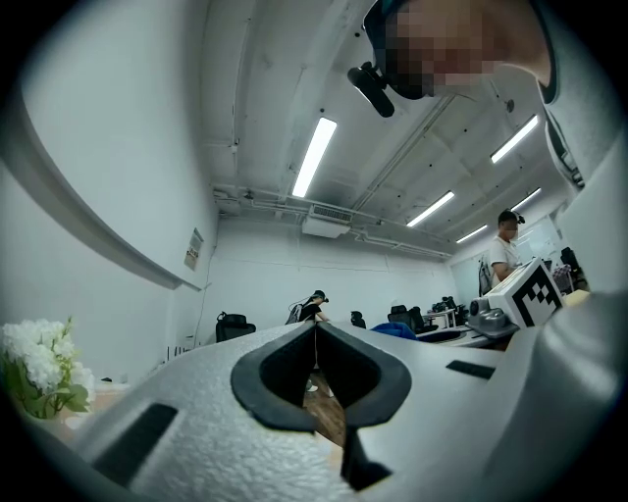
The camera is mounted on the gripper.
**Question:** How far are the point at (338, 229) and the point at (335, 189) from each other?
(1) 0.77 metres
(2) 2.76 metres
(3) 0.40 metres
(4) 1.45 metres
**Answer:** 1

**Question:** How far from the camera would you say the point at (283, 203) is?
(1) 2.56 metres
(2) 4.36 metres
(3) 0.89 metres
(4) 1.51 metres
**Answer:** 1

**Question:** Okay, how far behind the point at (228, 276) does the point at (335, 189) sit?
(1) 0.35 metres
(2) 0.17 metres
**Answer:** 1

